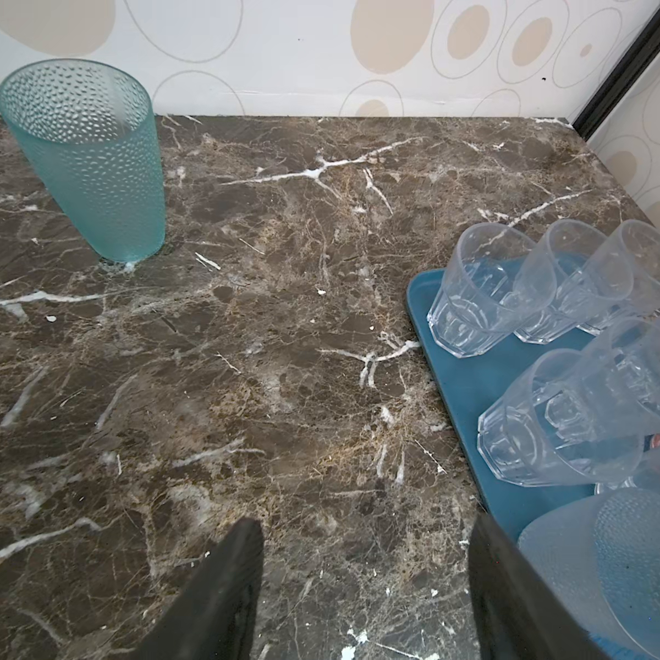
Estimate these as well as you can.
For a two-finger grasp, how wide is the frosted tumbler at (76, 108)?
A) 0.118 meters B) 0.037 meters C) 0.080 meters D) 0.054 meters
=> C)
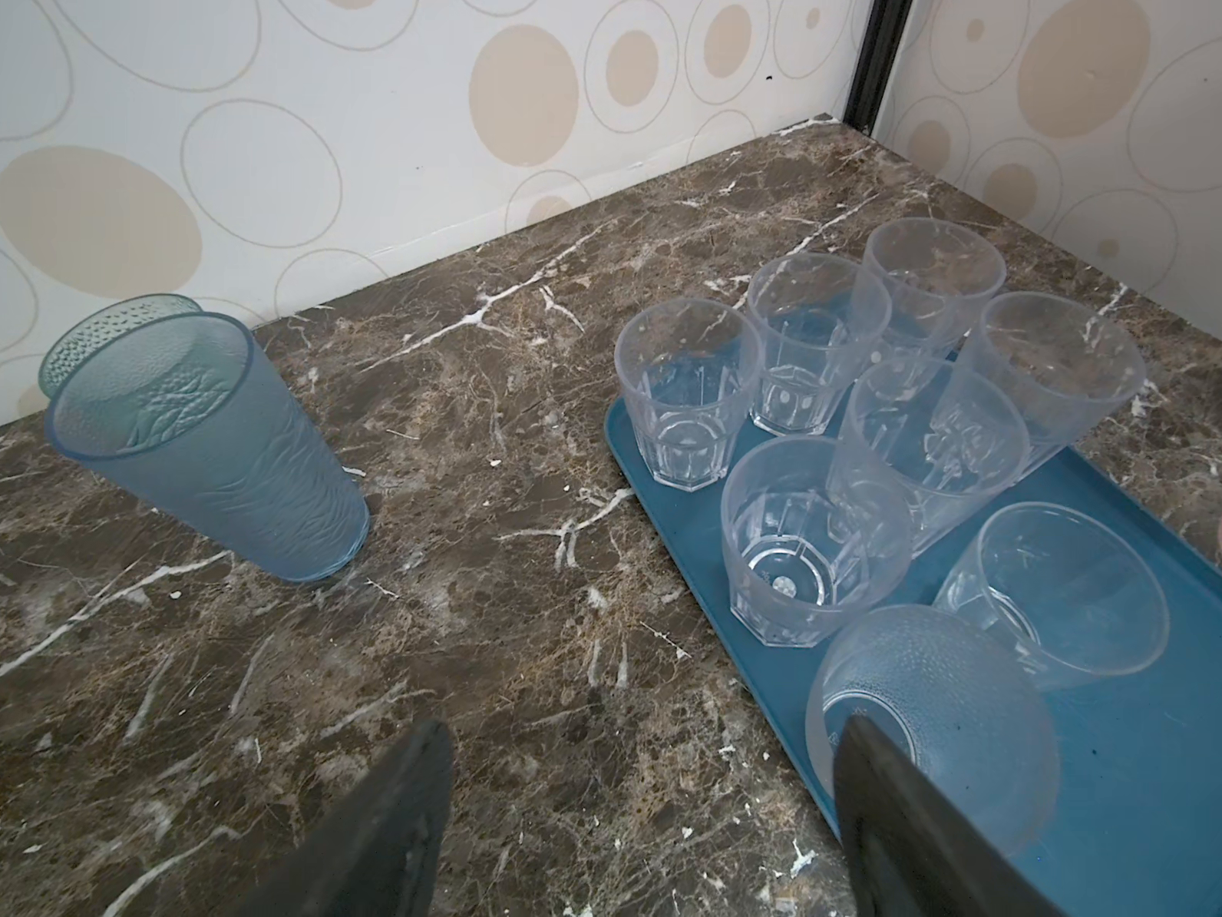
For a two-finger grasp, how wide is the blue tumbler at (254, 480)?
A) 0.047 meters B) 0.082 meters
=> B)
